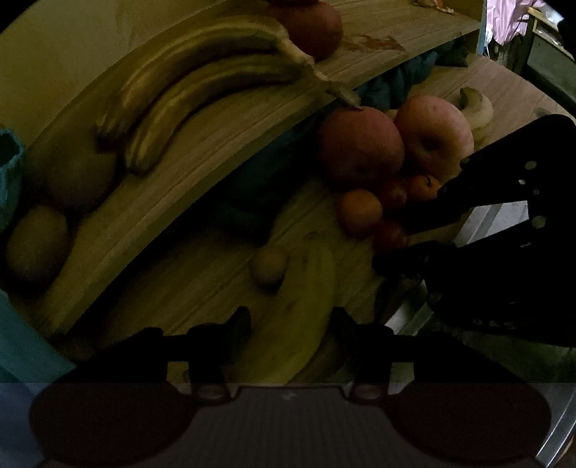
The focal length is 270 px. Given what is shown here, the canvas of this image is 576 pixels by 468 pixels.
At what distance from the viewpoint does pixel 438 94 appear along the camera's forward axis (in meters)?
0.237

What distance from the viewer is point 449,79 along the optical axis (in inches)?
9.71

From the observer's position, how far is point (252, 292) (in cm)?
18.0

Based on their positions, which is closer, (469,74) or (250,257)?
(250,257)

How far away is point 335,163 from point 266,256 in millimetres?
74

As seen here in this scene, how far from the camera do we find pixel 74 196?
0.131 m

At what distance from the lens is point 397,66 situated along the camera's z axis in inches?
7.86

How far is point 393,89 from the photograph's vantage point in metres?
0.213

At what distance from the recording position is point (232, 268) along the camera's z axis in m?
0.190

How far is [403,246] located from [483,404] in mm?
126

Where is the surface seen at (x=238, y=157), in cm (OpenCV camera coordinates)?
(-3.2, -5.6, 15.4)

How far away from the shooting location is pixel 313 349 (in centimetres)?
13.7

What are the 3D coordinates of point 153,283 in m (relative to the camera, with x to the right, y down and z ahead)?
(-0.112, 0.028, 0.196)

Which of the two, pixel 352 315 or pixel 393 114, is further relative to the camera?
pixel 393 114

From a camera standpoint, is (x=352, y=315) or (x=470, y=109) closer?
(x=352, y=315)

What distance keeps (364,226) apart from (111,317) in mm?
220

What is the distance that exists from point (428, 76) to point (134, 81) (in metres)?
0.324

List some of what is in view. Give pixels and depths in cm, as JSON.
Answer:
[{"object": "single banana", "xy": [299, 310], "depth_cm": 14.0}]
